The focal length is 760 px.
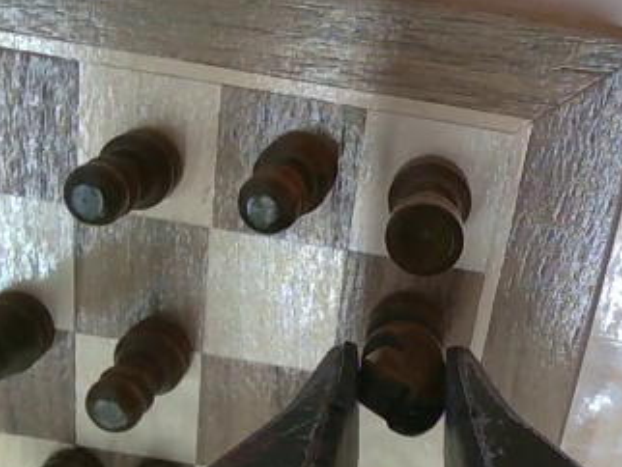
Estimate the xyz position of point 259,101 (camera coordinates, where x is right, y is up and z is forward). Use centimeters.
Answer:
(-1.0, 2.7, 15.7)

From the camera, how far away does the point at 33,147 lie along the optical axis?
169mm

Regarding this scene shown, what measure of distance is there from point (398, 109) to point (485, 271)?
1.54 inches

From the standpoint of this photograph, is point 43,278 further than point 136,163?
Yes

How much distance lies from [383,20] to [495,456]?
0.091 m

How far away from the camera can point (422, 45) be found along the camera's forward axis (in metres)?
0.148

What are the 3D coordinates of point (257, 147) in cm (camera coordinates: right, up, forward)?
(-1.0, 1.8, 16.0)

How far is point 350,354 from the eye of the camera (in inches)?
5.41

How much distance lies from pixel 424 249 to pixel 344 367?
0.079 feet

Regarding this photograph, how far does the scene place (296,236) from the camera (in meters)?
0.165

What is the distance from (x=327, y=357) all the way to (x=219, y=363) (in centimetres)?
4.9

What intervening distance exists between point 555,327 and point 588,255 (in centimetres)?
1.8

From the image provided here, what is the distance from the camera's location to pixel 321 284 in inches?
6.57

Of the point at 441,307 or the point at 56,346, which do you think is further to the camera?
the point at 56,346

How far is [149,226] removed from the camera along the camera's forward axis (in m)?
0.170

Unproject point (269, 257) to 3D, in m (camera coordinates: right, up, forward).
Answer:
(-0.009, -0.005, 0.167)

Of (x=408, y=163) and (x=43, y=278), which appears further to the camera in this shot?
(x=43, y=278)

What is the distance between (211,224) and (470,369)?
0.068 metres

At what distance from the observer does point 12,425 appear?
0.633 feet

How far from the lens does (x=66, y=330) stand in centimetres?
18.2

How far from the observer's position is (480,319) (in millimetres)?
163
